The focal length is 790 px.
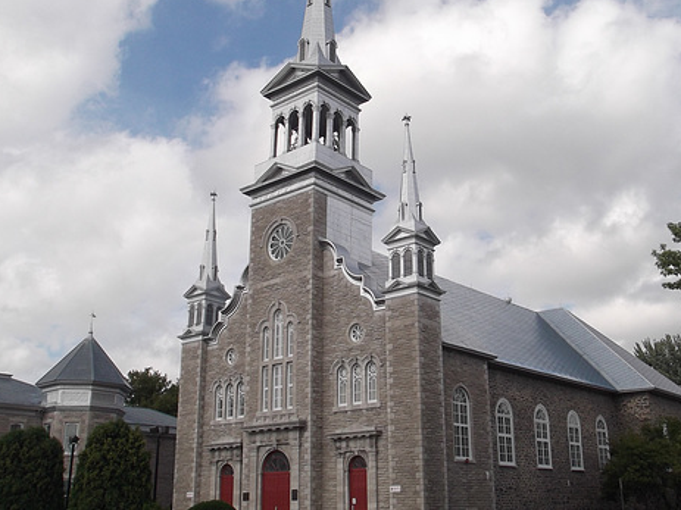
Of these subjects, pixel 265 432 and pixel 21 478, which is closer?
pixel 21 478

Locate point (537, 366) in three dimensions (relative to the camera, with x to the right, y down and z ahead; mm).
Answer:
(10192, 5777, 40773)

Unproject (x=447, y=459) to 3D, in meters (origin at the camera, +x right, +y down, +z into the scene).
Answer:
(4.34, 8.25, 31.91)

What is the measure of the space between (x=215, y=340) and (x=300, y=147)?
35.7 ft

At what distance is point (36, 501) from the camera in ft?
89.8

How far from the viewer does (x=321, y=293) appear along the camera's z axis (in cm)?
3628

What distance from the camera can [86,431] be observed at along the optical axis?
45119mm

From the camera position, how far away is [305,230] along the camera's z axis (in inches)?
1465

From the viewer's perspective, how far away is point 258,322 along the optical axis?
38.2m

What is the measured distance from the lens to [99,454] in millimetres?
26537

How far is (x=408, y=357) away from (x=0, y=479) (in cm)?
1552

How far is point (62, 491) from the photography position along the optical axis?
28584mm

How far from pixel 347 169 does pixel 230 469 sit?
613 inches

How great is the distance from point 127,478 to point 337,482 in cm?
976

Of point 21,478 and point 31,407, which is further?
point 31,407

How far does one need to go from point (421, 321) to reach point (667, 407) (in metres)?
23.2

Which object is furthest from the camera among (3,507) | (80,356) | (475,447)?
(80,356)

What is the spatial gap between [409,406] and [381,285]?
7.00 meters

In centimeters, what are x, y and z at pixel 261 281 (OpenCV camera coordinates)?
(-388, 129, 3881)

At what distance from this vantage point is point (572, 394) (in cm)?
4252

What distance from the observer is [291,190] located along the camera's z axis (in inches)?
1511

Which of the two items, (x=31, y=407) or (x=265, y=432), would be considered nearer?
(x=265, y=432)

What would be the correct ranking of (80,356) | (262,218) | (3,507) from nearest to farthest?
(3,507)
(262,218)
(80,356)
